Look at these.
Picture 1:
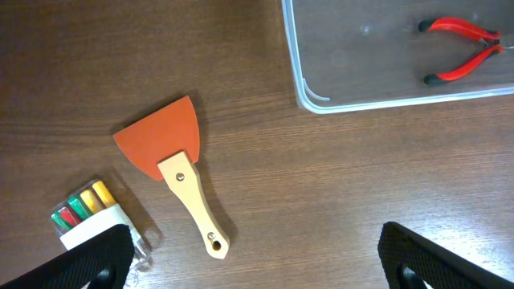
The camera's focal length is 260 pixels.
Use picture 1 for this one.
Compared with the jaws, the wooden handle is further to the left in the image.
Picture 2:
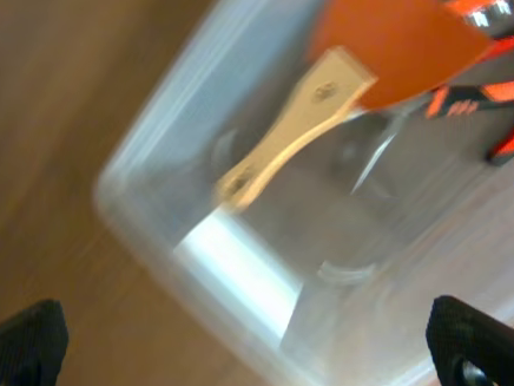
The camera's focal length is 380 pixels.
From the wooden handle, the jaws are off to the left as seen in the photo.
